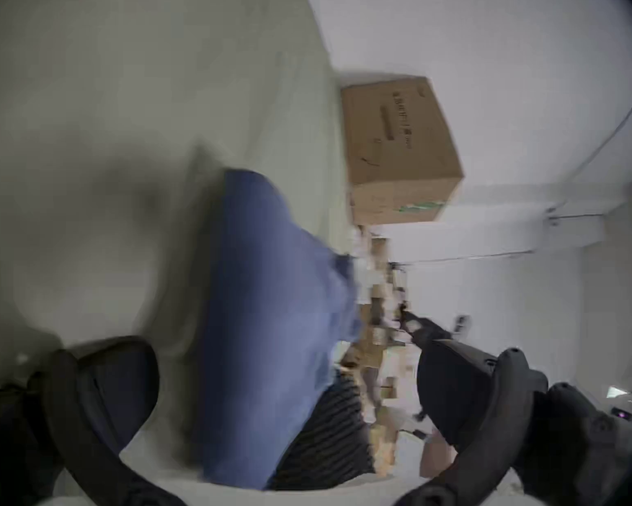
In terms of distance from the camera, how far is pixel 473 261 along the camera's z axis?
128.53 inches

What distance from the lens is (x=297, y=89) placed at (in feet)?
0.82

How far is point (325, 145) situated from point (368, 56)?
0.82 metres

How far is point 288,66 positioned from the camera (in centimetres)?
22.0

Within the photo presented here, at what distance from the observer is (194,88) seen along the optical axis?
0.274 feet

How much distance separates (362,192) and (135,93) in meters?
0.95

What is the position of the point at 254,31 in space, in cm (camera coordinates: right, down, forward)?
(-4.7, -19.2, 13.5)

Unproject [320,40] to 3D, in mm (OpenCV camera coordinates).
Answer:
(38, -685, 542)

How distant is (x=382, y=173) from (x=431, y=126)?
13.61 inches

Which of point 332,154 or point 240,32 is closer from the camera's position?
point 240,32

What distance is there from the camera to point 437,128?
84.6 centimetres

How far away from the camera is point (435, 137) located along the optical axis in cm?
84.1

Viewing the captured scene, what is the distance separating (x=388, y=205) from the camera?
1.07 m

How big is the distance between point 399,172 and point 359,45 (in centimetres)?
61.5

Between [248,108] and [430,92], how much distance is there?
119.4 centimetres

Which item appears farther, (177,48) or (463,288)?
(463,288)

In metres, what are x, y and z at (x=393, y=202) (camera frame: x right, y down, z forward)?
(0.368, -0.229, 1.039)

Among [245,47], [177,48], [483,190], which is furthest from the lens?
[483,190]

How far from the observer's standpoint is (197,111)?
8.9 centimetres

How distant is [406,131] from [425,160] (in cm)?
16.7

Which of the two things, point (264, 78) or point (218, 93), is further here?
point (264, 78)

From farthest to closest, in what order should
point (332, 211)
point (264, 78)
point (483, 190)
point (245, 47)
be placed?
point (483, 190)
point (332, 211)
point (264, 78)
point (245, 47)

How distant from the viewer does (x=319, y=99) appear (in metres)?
0.41
